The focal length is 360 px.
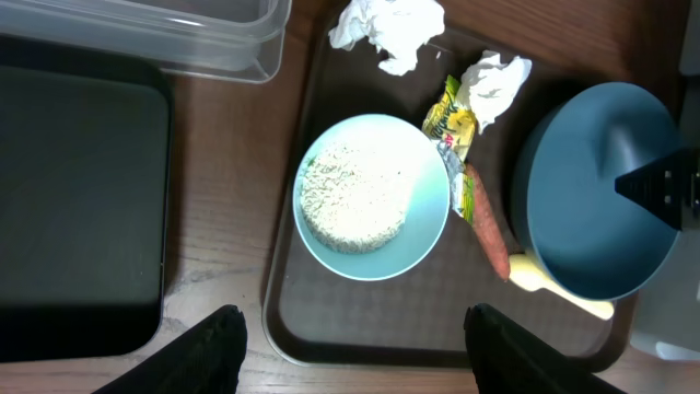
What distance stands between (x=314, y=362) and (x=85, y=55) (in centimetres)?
27.2

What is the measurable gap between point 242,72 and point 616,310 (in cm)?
46.2

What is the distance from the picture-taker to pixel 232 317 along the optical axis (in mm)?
90

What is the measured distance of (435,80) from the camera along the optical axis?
0.312 meters

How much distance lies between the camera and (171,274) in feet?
0.865

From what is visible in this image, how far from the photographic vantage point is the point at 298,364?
28.6cm

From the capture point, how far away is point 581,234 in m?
0.375

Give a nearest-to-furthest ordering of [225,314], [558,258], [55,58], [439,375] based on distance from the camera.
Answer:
[225,314] → [55,58] → [439,375] → [558,258]

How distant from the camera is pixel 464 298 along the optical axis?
33.9cm

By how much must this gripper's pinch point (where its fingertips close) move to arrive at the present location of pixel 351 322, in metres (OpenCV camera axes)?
(0.000, 0.074, 0.212)

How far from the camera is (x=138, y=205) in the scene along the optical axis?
9.93 inches

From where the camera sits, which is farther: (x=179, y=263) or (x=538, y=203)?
(x=538, y=203)

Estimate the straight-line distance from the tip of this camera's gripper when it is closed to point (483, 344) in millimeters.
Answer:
35

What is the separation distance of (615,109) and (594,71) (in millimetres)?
48

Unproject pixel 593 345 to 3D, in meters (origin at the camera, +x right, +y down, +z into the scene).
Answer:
(0.271, 0.165, 0.395)

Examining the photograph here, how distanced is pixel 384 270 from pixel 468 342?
7.04 inches

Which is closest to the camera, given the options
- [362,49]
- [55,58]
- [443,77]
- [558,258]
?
[55,58]

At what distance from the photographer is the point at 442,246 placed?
327 millimetres

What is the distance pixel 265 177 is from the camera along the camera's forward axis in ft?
0.911

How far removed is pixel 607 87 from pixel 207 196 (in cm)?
36.0

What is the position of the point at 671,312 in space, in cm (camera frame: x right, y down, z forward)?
(34.1, 12.2, 37.6)

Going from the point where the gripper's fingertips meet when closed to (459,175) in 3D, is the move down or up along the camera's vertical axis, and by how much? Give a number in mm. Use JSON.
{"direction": "up", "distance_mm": 51}

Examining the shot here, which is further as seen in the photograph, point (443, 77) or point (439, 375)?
point (439, 375)

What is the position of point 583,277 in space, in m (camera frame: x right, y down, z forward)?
(0.232, 0.080, 0.354)

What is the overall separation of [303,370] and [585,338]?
0.315m

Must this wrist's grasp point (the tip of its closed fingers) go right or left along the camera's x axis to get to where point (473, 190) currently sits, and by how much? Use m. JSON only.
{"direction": "right", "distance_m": 0.095}

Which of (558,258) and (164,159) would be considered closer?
(164,159)
